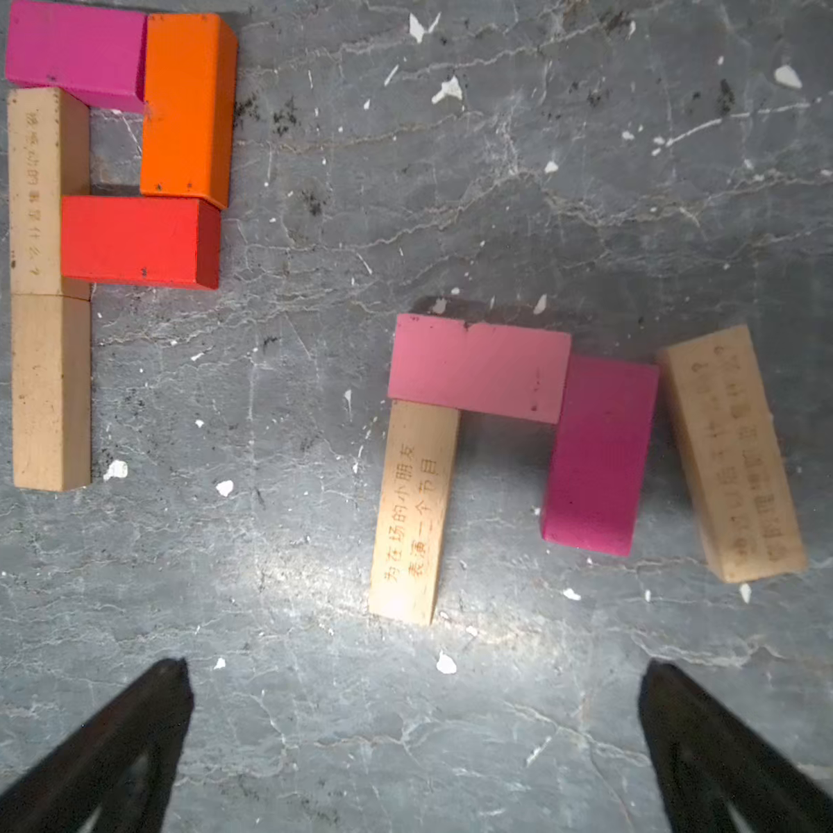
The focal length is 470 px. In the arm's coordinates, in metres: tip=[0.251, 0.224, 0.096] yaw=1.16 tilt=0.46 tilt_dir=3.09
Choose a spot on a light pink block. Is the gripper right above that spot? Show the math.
Light pink block: at (486, 368)
Going straight down, the gripper lands at: (464, 550)
Gap right in the image ≈ 0.008 m
Gap up in the image ≈ 0.064 m
Image right, in the arm's axes = (cos(yaw), sin(yaw)) = (cos(1.16), sin(1.16)) = (0.399, 0.917)
Image up, in the arm's axes = (-sin(yaw), cos(yaw)) = (-0.917, 0.399)
Move = gap right × image right + gap up × image up = 0.008 × (0.399, 0.917) + 0.064 × (-0.917, 0.399) = (-0.055, 0.033) m
Goal = tip + move = (0.251, 0.224) + (-0.055, 0.033) = (0.196, 0.257) m
Length of the move = √((-0.055)² + 0.033²) = 0.064 m
Lined up (within 0.02 m)? 0.064 ≥ 0.02, so no
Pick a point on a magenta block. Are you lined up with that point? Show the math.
Magenta block: at (74, 47)
Going straight down, the gripper lands at: (464, 550)
Gap right in the image ≈ -0.148 m
Gap up in the image ≈ 0.178 m
Image right, in the arm's axes = (cos(yaw), sin(yaw)) = (cos(1.16), sin(1.16)) = (0.399, 0.917)
Image up, in the arm's axes = (-sin(yaw), cos(yaw)) = (-0.917, 0.399)
Move = gap right × image right + gap up × image up = -0.148 × (0.399, 0.917) + 0.178 × (-0.917, 0.399) = (-0.222, -0.065) m
Goal = tip + move = (0.251, 0.224) + (-0.222, -0.065) = (0.029, 0.159) m
Length of the move = √((-0.222)² + (-0.065)²) = 0.231 m
Lined up (within 0.02 m)? 0.231 ≥ 0.02, so no
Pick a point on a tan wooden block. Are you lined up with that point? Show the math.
Tan wooden block: at (708, 368)
Going straight down, the gripper lands at: (464, 550)
Gap right in the image ≈ 0.079 m
Gap up in the image ≈ 0.064 m
Image right, in the arm's axes = (cos(yaw), sin(yaw)) = (cos(1.16), sin(1.16)) = (0.399, 0.917)
Image up, in the arm's axes = (-sin(yaw), cos(yaw)) = (-0.917, 0.399)
Move = gap right × image right + gap up × image up = 0.079 × (0.399, 0.917) + 0.064 × (-0.917, 0.399) = (-0.027, 0.098) m
Goal = tip + move = (0.251, 0.224) + (-0.027, 0.098) = (0.224, 0.322) m
Length of the move = √((-0.027)² + 0.098²) = 0.102 m
Lined up (within 0.02 m)? 0.102 ≥ 0.02, so no
